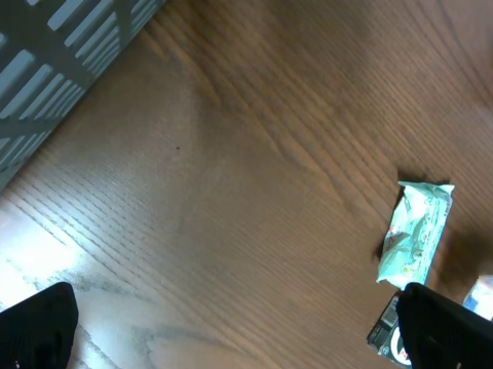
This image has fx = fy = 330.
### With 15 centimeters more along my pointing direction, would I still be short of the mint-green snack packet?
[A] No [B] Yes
B

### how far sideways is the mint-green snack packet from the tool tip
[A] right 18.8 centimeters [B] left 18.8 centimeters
A

